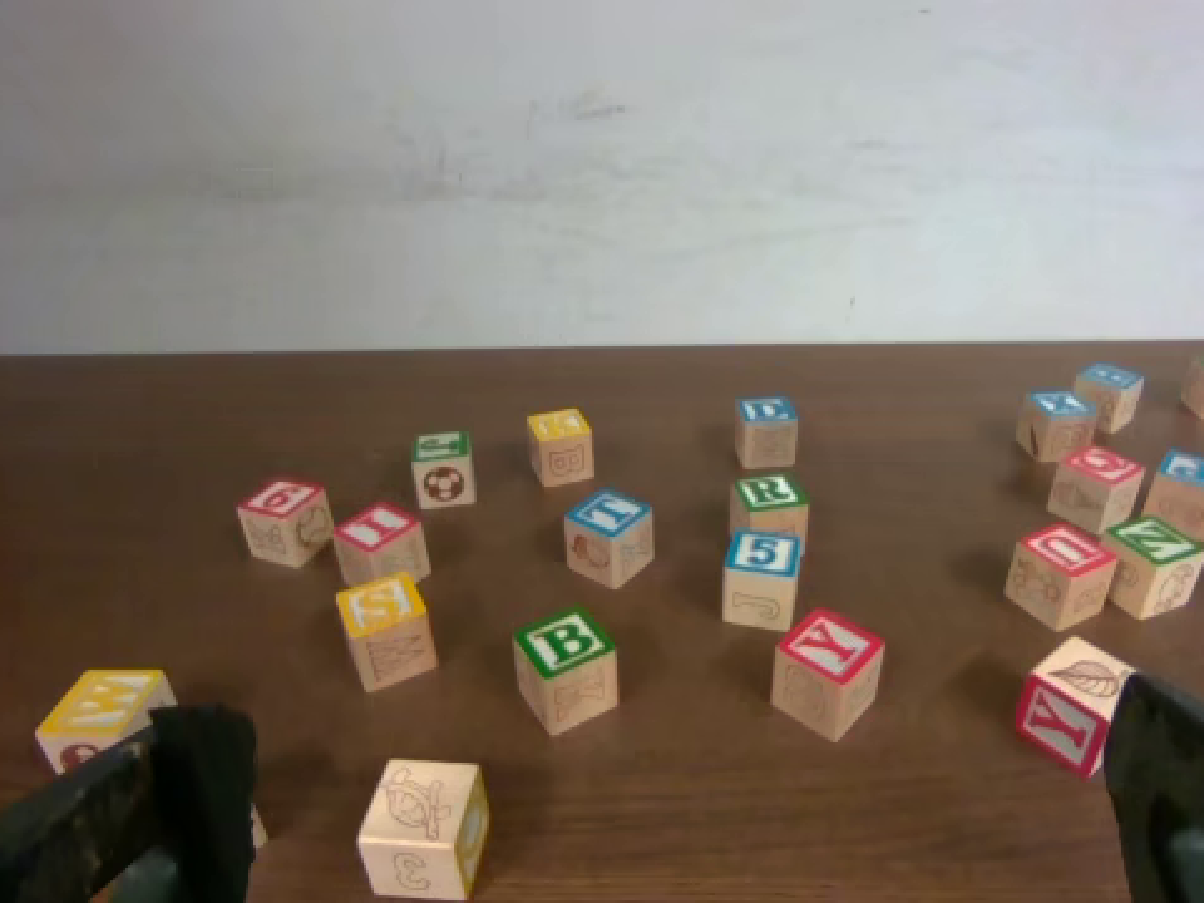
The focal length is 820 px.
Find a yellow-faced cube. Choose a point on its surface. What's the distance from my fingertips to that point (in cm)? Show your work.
Where the fingertips would meet: at (648, 740), depth ≈ 9.5 cm
Yellow-faced cube: at (558, 430), depth ≈ 44.7 cm
Forward = object depth − fingertip depth = 44.7 − 9.5 = 35.2 cm
Right of the fingertips ≈ -5.3 cm
Down from the fingertips ≈ -4.6 cm
Distance = √(forward² + right² + down²) = √(35.2² + (-5.3)² + (-4.6)²) = 35.9 cm
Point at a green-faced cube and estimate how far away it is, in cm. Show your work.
Pixel: (563, 643)
Edge pixels: (543, 619), (591, 716)
Size in the image = √((591 − 543)² + (716 − 619)²) = 108 px
True size ≈ 4.0 cm
Depth = focal length × true size / size in the image = 820 × 4.0 / 108 = 30.4 cm
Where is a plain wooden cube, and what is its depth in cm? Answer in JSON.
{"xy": [430, 816], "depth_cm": 24.1}
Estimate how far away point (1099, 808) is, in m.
0.27
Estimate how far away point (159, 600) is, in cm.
37.3
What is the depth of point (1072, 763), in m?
0.29
